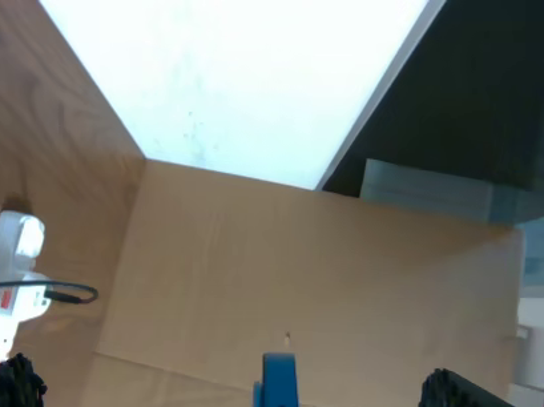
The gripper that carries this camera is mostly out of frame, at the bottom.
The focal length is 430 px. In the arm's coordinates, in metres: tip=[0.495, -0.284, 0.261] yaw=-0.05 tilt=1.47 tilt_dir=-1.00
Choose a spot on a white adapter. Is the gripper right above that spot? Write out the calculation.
White adapter: pixel (7, 306)
Going straight down, the gripper lands: left of the image
Error right in the image ≈ -0.017 m (measured in the arm's xy plane; from this camera angle, the point appears right of the landing spot)
Error up in the image ≈ -0.325 m
Image right, in the arm's axes = (cos(yaw), sin(yaw)) = (cos(-0.05), sin(-0.05)) = (0.999, -0.050)
Image up, in the arm's axes = (-sin(yaw), cos(yaw)) = (0.050, 0.999)
Move = error right × image right + error up × image up = -0.017 × (0.999, -0.050) + (-0.325) × (0.050, 0.999) = (-0.033, -0.324) m
Target = tip + move = (0.495, -0.284) + (-0.033, -0.324) = (0.462, -0.608) m
Length of the move = √((-0.033)² + (-0.324)²) = 0.326 m
Lined up (within 0.02 m)? 0.326 ≥ 0.02, so no
